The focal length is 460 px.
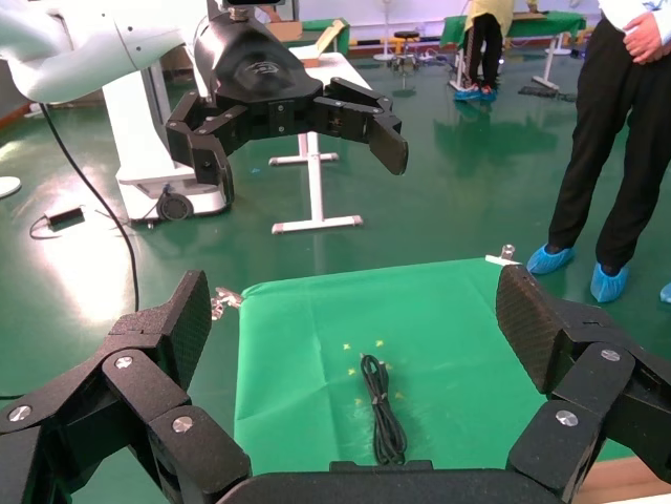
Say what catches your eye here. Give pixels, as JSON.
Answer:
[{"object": "data cable", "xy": [385, 410]}]

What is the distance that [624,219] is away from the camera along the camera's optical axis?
1412 mm

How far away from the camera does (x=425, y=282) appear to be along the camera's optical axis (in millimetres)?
955

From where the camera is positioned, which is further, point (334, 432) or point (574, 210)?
point (574, 210)

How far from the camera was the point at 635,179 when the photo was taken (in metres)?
1.346

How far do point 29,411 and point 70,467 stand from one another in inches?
0.57

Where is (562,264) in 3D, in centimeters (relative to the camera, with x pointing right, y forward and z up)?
(83.3, 169.5, -4.5)

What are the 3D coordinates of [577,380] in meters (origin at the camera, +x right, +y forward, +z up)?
(0.047, 0.090, -0.025)

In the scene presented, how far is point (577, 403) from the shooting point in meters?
0.083

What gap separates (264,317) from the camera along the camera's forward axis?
34.03 inches

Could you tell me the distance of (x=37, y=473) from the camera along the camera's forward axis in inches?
2.89

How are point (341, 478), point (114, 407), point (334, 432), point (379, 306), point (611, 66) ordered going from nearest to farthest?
point (341, 478), point (114, 407), point (334, 432), point (379, 306), point (611, 66)

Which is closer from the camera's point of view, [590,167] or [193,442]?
[193,442]

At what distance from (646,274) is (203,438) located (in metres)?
2.006

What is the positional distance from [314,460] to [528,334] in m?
0.561

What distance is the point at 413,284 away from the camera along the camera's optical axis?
951mm

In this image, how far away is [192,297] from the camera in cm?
12.9

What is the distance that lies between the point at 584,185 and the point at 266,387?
1.258m
